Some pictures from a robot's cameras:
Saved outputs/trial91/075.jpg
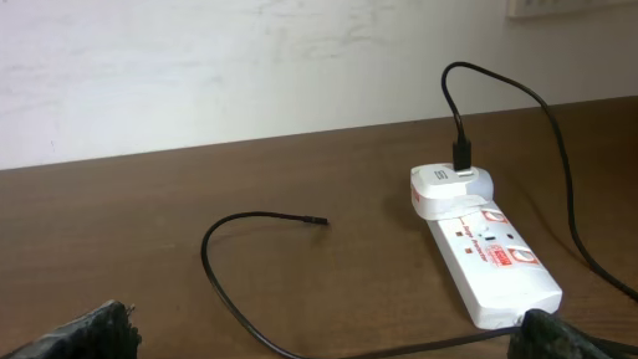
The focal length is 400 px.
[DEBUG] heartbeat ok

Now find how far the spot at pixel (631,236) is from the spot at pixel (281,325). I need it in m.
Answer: 0.321 m.
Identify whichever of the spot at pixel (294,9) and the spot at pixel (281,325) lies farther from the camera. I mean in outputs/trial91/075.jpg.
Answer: The spot at pixel (294,9).
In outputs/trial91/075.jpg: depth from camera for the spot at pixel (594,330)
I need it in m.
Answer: 0.277 m.
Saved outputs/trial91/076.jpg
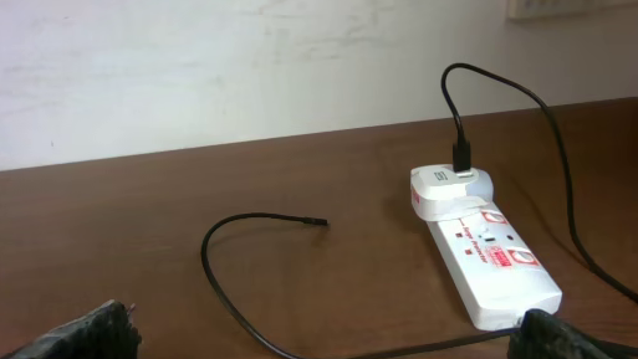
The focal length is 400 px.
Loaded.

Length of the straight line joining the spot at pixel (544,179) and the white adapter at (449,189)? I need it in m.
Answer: 0.172 m.
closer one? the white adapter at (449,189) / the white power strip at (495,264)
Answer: The white power strip.
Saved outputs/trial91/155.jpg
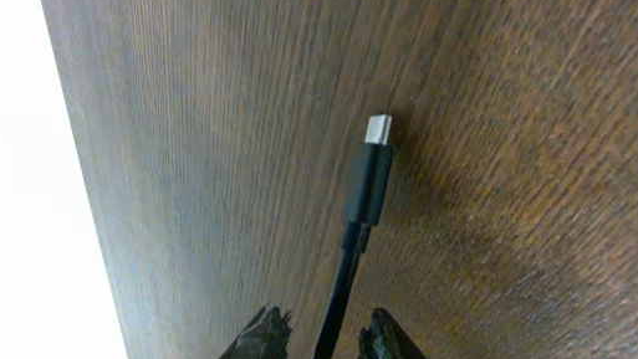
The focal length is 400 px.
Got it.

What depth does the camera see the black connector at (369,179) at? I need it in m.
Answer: 0.093 m.
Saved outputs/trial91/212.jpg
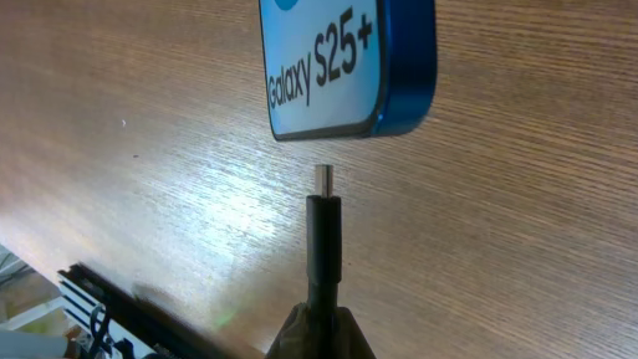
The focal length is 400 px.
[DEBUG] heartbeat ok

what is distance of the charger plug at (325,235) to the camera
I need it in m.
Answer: 0.087 m.
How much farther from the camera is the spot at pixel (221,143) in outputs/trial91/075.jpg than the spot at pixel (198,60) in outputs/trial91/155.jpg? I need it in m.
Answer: 0.479 m.
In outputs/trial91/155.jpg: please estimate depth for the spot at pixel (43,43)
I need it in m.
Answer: 0.261 m.
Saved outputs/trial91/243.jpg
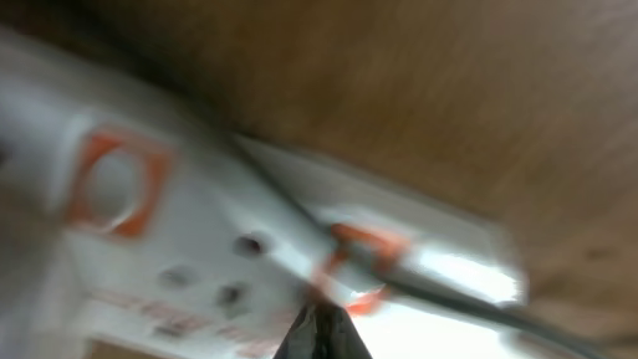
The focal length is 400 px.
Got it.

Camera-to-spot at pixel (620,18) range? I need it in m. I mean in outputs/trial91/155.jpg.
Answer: 0.061 m.
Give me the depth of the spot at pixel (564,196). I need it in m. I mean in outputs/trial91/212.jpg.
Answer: 0.178 m.
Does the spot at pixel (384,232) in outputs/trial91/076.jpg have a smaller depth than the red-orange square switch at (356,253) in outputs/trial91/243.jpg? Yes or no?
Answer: No.
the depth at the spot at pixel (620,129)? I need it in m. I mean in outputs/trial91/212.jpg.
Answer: 0.160 m.
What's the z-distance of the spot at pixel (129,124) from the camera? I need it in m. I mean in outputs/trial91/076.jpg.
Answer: 0.607 m.
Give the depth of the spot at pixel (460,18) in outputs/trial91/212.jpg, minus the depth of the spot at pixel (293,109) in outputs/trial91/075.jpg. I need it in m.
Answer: -0.430 m.
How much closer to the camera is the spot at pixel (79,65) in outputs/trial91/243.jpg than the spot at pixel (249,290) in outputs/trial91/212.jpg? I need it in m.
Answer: 0.227 m.
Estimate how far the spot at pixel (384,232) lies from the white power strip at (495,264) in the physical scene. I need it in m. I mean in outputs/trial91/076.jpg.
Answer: 0.115 m.
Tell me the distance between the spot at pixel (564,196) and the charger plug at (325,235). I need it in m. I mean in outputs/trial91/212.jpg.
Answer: 0.142 m.
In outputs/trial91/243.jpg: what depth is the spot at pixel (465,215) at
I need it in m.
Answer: 0.109 m.
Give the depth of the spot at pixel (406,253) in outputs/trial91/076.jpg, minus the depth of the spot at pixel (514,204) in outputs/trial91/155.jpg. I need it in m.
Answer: 0.287 m.
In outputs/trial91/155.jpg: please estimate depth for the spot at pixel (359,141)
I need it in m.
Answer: 0.108 m.
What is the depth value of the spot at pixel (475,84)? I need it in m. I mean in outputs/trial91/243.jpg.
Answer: 0.090 m.
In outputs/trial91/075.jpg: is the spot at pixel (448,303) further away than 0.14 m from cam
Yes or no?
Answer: Yes.
